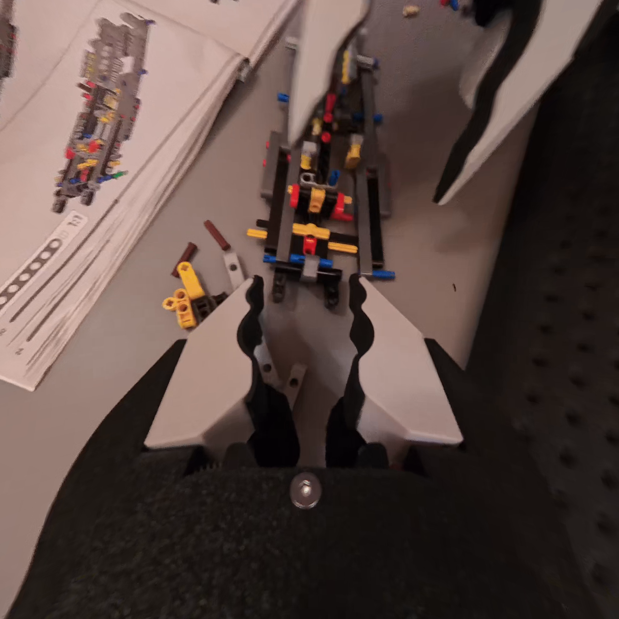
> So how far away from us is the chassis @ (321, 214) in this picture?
~17.3 cm
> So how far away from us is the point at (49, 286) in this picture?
~15.1 cm
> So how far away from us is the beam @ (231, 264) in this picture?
~16.0 cm
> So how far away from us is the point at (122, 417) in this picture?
~6.7 cm
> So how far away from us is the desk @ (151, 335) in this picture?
~15.1 cm
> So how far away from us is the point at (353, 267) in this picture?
~17.6 cm
